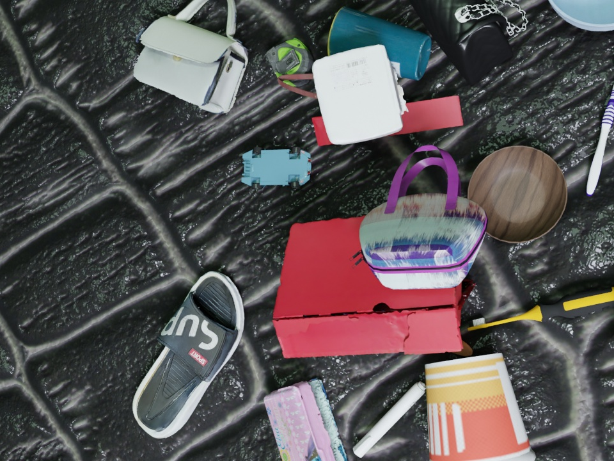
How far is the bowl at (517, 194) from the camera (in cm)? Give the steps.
Edge pixels: (467, 194), (567, 194)
Actual span across the line of sight: about 12.4 cm
Span in the image = 567 - 467 = 100 px
Focal length: about 590 px
Depth = focal length * actual span / span in the image = 590 * 12.4 / 100 = 73.2 cm
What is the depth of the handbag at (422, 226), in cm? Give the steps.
Edge pixels: (425, 145), (425, 289)
Actual span across the line of sight: about 15.9 cm
Span in the image = 289 - 145 = 144 px
Depth = focal length * actual span / span in the image = 590 * 15.9 / 144 = 65.1 cm
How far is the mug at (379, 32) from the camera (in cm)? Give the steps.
Edge pixels: (330, 28), (428, 60)
Actual span across the line of sight: about 13.6 cm
Span in the image = sqrt((428 - 330)^2 + (60 - 28)^2) = 103 px
Depth = focal length * actual span / span in the image = 590 * 13.6 / 103 = 77.9 cm
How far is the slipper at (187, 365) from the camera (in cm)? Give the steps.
Edge pixels: (235, 284), (139, 426)
Actual span across the line of sight: about 24.6 cm
Span in the image = sqrt((235 - 139)^2 + (426 - 284)^2) = 171 px
Depth = focal length * actual span / span in the image = 590 * 24.6 / 171 = 84.9 cm
